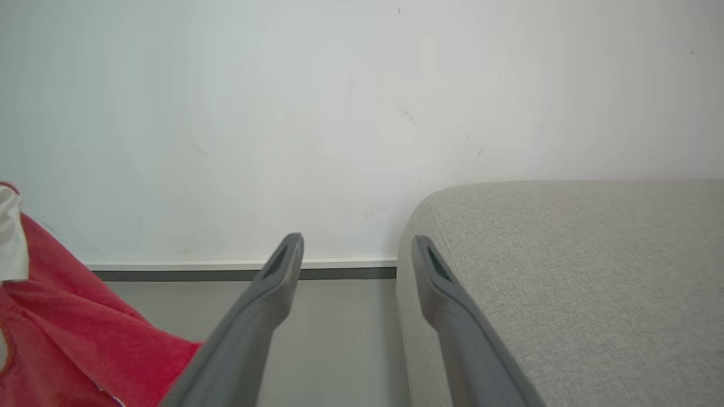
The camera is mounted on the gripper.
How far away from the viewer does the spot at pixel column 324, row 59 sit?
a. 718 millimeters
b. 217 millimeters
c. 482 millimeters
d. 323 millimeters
c. 482 millimeters
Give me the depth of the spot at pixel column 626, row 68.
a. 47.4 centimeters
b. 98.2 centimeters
a. 47.4 centimeters
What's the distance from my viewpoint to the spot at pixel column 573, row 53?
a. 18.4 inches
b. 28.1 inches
a. 18.4 inches
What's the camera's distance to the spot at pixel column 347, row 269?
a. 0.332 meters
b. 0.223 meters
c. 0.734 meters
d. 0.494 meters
c. 0.734 meters
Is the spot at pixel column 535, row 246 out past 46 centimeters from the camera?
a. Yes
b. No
b. No
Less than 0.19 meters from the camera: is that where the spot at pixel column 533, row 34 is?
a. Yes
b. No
b. No
